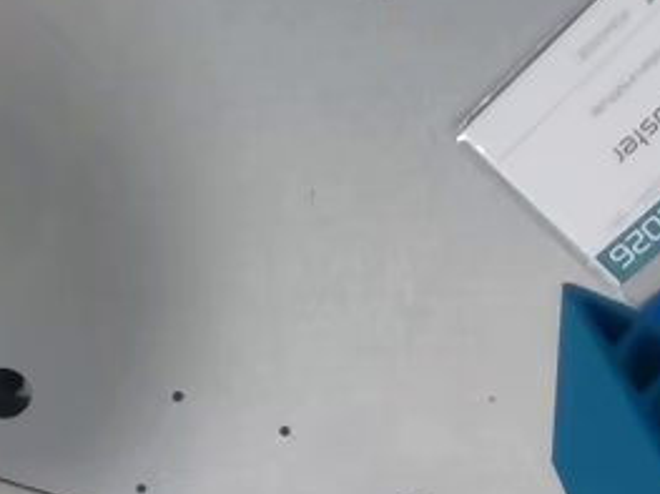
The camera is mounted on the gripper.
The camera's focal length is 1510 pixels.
Distance from the point at (249, 352) to the point at (495, 264) in mm? -> 80
Depth to the point at (636, 304), please. [mm] -> 468
Tell me how far into the scene the point at (294, 36) sits, measured from the camera. [mm] -> 433
Is the gap between the camera and the point at (495, 264) smaller than 990 millimeters? -> Yep.
Give the depth of the point at (289, 257) relative to the camera. [mm] -> 459
Tell me the distance between the point at (636, 304) and the point at (294, 36). [mm] -> 134
Along the viewing direction, how far away is the point at (249, 352) in mm? -> 470
So how far away from us is the point at (580, 71) in this picture in mm? -> 439
